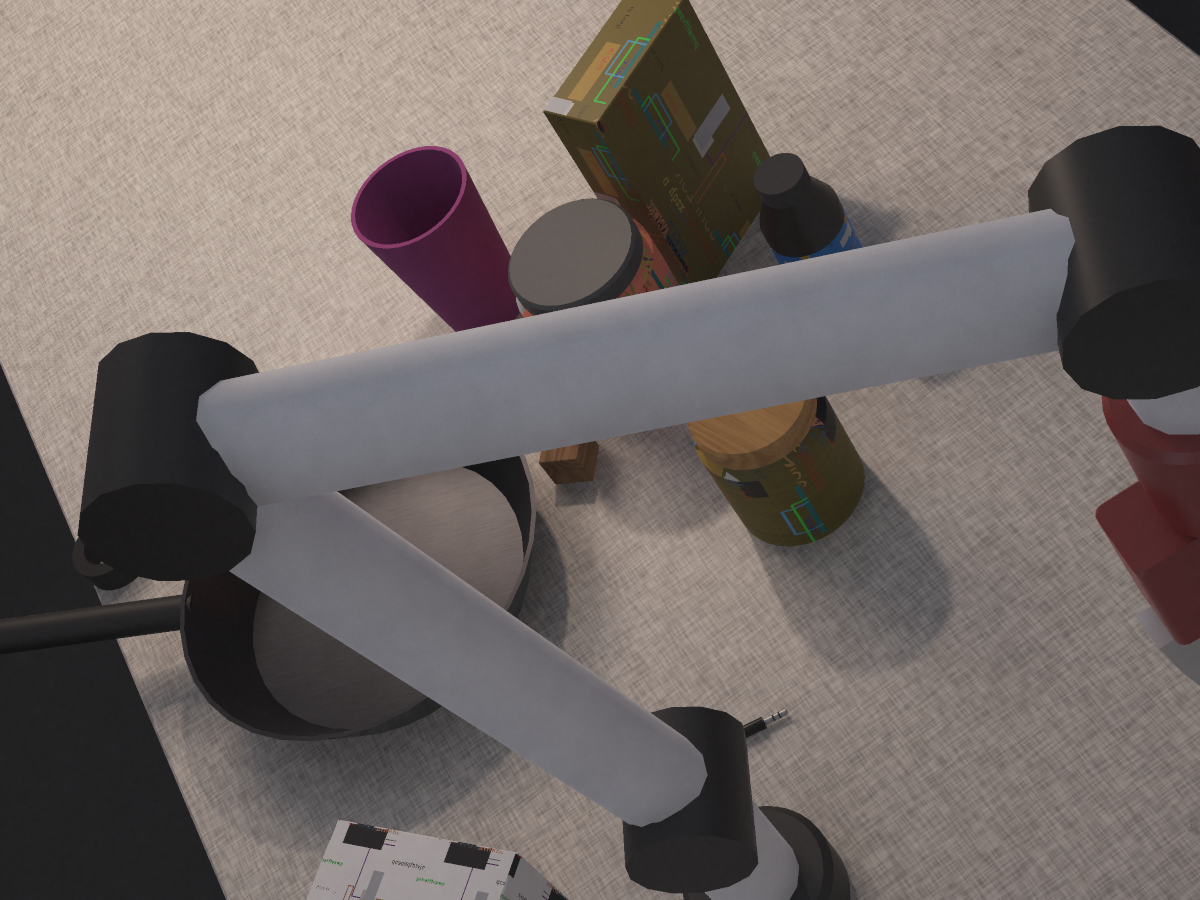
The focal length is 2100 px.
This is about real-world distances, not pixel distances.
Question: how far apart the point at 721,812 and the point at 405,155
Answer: About 1.8 feet.

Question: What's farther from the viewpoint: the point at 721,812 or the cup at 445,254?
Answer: The cup at 445,254.

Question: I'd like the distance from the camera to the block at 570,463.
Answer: About 4.1 feet.

